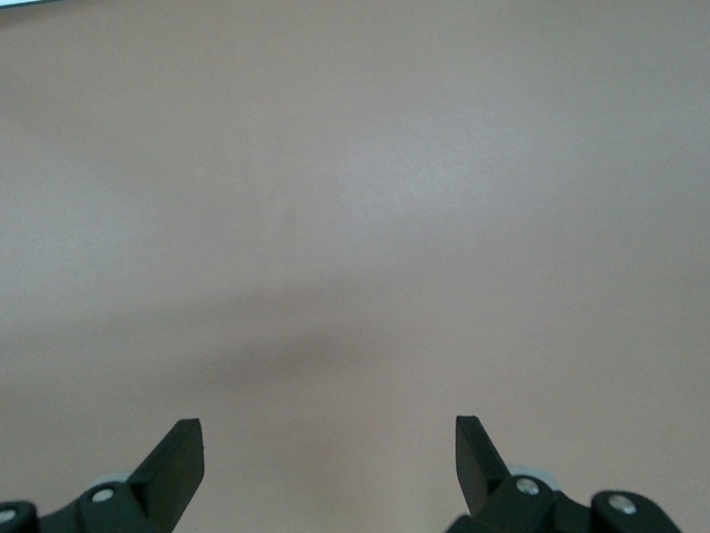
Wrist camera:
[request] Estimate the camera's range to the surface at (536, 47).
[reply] 0.593m.
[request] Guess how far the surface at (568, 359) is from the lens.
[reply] 0.644m.
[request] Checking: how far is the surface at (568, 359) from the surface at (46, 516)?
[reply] 0.672m.
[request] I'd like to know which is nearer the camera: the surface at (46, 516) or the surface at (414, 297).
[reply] The surface at (46, 516).
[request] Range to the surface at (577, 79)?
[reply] 0.597m.
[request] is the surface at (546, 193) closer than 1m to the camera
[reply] Yes.
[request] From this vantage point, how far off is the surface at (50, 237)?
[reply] 0.646m.
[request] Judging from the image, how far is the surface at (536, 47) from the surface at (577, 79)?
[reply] 0.073m.
